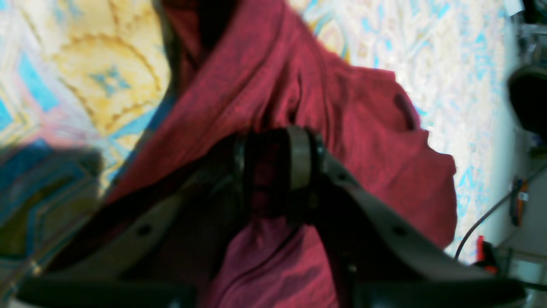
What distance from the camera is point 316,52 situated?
5.92 inches

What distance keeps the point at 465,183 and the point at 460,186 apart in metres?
0.035

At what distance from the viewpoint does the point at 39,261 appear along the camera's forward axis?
8.3 cm

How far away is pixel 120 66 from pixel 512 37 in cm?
93.8

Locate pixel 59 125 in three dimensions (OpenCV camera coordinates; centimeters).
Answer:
(-8.0, -1.1, 8.4)

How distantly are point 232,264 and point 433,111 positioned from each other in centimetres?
32.6

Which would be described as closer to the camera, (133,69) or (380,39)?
(133,69)

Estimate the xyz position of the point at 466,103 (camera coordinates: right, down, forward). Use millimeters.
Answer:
(333, -93, 406)

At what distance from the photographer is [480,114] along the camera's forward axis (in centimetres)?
47.5

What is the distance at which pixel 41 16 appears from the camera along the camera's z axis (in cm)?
8.0

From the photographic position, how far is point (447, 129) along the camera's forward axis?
0.353 meters

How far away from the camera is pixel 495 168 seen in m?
0.614

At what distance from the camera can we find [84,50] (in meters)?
0.087

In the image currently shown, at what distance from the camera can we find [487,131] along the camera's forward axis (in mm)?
524

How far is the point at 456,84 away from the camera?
1.200 ft

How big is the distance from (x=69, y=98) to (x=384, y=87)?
209 mm

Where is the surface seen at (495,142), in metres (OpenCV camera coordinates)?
(0.566, -0.035, 0.595)

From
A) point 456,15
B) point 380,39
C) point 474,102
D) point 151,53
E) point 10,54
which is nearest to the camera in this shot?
point 10,54

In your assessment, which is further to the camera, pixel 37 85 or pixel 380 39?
pixel 380 39

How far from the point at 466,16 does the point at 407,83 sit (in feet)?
0.804

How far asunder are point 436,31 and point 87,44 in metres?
0.373

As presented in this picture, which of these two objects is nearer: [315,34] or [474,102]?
[315,34]

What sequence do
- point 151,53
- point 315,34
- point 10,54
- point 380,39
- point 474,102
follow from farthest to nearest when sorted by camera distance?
point 474,102, point 380,39, point 315,34, point 151,53, point 10,54
